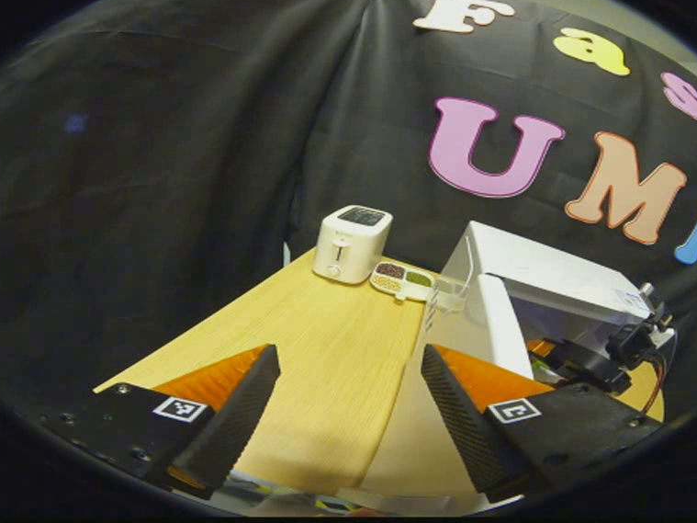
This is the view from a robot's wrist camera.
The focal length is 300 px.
**I'd like to know the distance between pixel (285, 437) and pixel (196, 298).
A. 920 mm B. 511 mm**
B.

**I'd like to know the distance between pixel (347, 22) and pixel (421, 167).
A. 495 mm B. 228 mm C. 48 mm D. 105 mm**
A.

**I'd like to know the distance between pixel (256, 86) and pixel (233, 106).
A. 182 mm B. 49 mm C. 118 mm D. 76 mm**
D.

**Please identify which of pixel (285, 437) and pixel (421, 167) is nearest the camera.
A. pixel (285, 437) B. pixel (421, 167)**
A.

**What depth would a depth sensor at the camera report for pixel (142, 166)?
A. 392 mm B. 801 mm C. 192 mm**
A.

**Depth of pixel (233, 106) from the viewer?
A. 234 mm B. 475 mm**
B.

**Which has the larger distance to the camera, pixel (256, 86) or pixel (196, 298)?
A. pixel (196, 298) B. pixel (256, 86)**
A.

